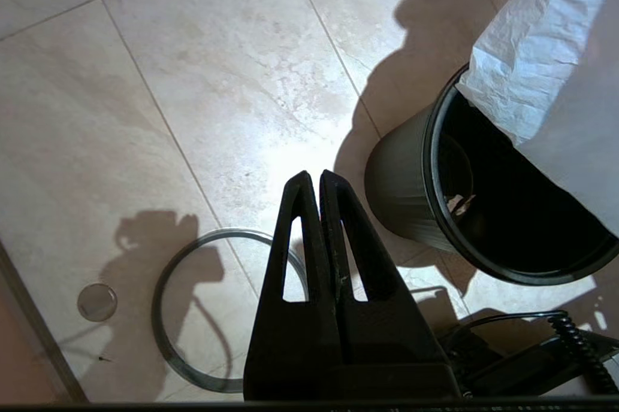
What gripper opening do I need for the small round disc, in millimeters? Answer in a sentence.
In reality, the small round disc is 61 millimeters wide.
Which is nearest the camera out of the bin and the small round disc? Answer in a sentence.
In this photo, of the bin and the small round disc, the one closer to the camera is the bin.
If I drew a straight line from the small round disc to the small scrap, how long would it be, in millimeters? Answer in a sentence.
Going straight from the small round disc to the small scrap covers 601 millimeters.
